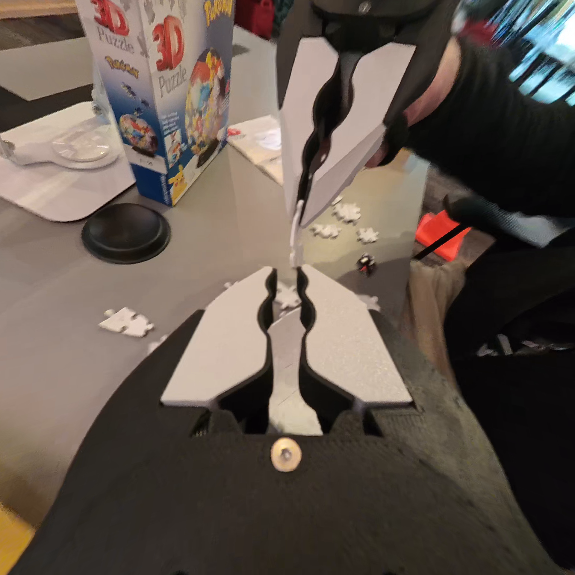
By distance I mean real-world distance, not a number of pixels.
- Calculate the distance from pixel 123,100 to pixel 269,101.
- around 16.7 inches
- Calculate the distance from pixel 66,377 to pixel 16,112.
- around 15.7 inches
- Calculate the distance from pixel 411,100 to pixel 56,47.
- around 26.7 inches
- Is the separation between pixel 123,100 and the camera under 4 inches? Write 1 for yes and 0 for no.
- 0
